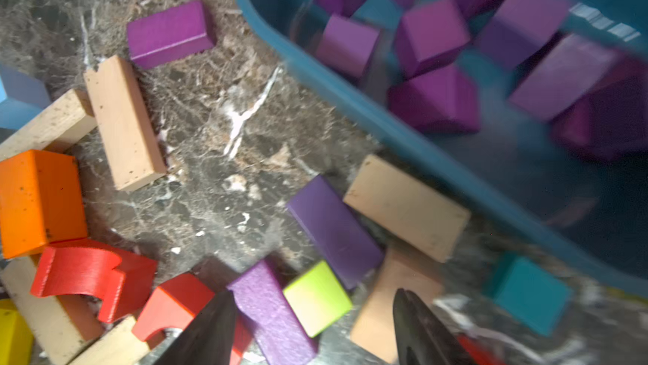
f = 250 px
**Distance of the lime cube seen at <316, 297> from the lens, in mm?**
148 millimeters.

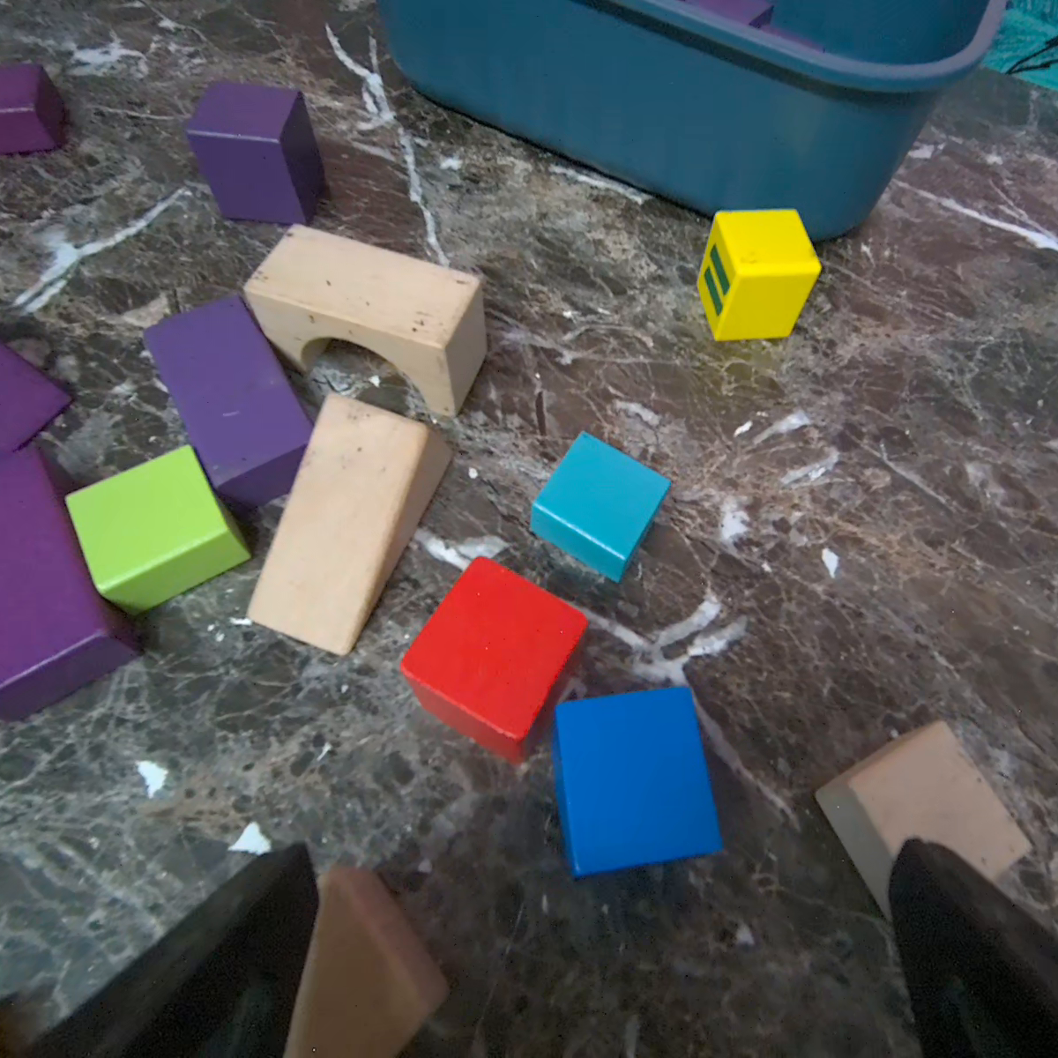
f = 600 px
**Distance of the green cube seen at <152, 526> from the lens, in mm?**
147 millimeters.

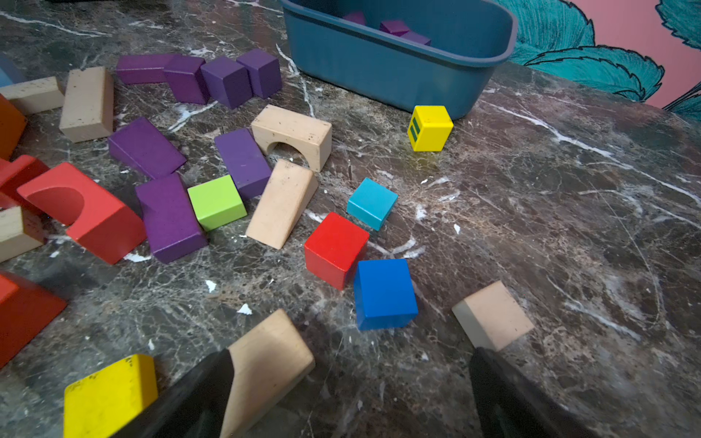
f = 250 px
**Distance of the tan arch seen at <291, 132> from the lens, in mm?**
197 millimeters.

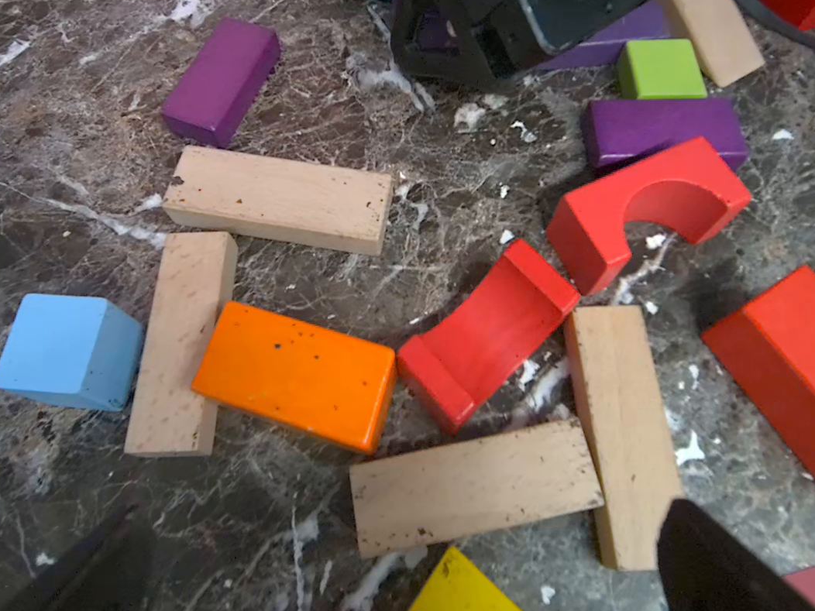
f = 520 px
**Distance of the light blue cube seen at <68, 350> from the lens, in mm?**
167 millimeters.

